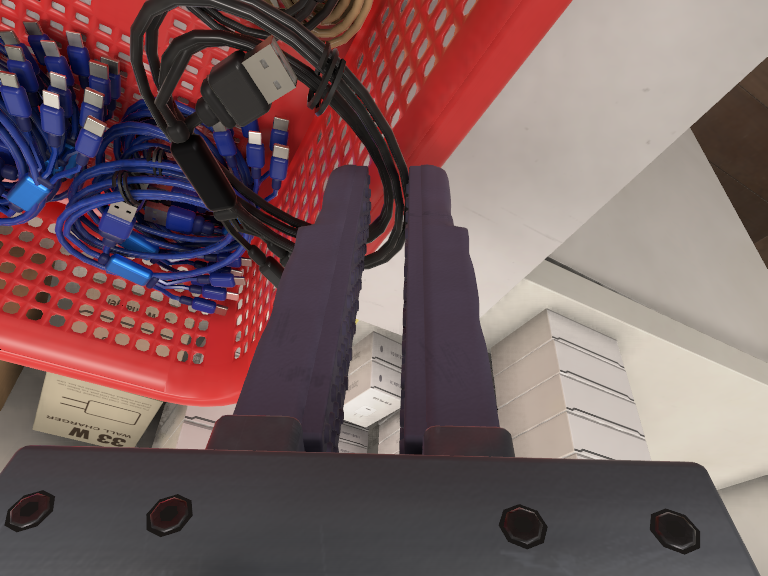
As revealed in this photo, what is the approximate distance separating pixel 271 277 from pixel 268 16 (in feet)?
0.307

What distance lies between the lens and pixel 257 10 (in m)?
0.123

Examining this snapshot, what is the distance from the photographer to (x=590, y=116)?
11.49 inches

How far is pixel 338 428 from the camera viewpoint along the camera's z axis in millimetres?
94

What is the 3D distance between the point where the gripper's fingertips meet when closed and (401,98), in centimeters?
6.0

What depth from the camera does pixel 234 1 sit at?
122 mm

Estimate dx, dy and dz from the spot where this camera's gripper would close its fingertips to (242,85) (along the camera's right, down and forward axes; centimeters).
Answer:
(-3.6, -2.0, -3.1)

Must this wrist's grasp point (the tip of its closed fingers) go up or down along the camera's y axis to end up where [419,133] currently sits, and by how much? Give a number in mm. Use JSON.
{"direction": "up", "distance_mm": 25}

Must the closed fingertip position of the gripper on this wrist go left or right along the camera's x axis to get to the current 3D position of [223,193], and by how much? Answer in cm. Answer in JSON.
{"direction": "left", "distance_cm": 4.8}

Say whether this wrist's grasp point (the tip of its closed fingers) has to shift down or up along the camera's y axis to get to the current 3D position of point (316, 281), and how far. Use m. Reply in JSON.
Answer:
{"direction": "down", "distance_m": 0.028}

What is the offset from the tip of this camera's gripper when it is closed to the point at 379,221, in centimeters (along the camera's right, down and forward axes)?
(-0.3, 0.8, 1.2)

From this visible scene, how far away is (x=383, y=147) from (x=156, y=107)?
0.061 metres

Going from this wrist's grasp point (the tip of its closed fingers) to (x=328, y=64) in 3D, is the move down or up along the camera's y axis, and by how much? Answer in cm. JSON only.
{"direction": "up", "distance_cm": 2.4}

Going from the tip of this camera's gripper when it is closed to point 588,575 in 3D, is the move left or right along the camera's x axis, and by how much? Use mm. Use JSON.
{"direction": "right", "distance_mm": 18}

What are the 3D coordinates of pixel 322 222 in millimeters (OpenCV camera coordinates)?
(-15, -16, 131)

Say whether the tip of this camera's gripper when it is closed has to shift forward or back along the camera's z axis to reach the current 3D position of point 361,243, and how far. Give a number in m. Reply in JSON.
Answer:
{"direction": "back", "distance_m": 0.025}

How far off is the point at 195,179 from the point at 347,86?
5.2 centimetres

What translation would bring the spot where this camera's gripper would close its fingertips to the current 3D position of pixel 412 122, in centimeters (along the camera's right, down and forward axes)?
(0.9, -3.0, 3.2)

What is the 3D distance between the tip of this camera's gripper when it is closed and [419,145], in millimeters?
34

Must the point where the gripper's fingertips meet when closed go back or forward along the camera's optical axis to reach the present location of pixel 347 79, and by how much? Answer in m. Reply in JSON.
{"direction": "back", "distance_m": 0.031}
